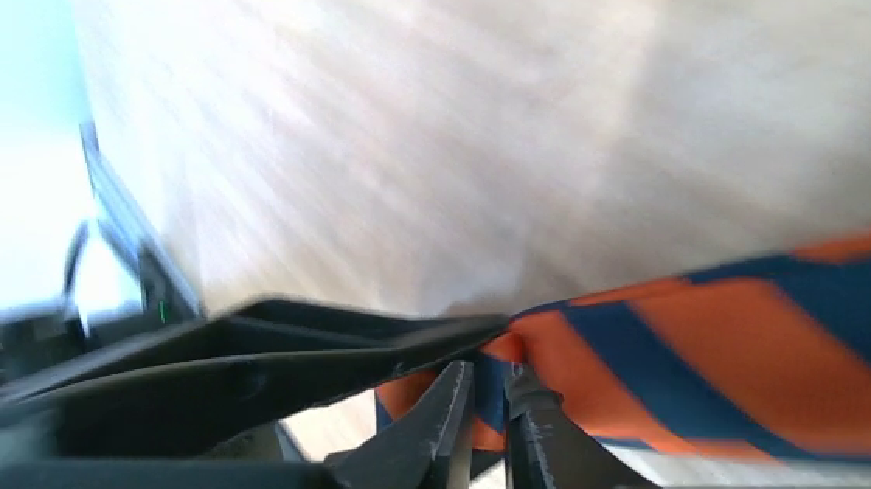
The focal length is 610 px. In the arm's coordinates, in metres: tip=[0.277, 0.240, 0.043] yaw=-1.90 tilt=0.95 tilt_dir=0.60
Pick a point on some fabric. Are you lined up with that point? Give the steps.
Fabric: pixel (843, 350)
Going straight down, the gripper lands at: (554, 345)
Offset right in the image ≈ 0.069 m
Offset up in the image ≈ 0.023 m
Image right, in the arm's axes = (cos(yaw), sin(yaw)) = (cos(-1.90), sin(-1.90)) = (-0.323, -0.946)
Image up, in the arm's axes = (-sin(yaw), cos(yaw)) = (0.946, -0.323)
Move = offset right × image right + offset up × image up = 0.069 × (-0.323, -0.946) + 0.023 × (0.946, -0.323) = (-0.001, -0.073) m
Target = tip + move = (0.277, 0.240) + (-0.001, -0.073) = (0.276, 0.167) m
Length of the move = √((-0.001)² + (-0.073)²) = 0.073 m
Lined up (within 0.02 m)? 0.073 ≥ 0.02, so no
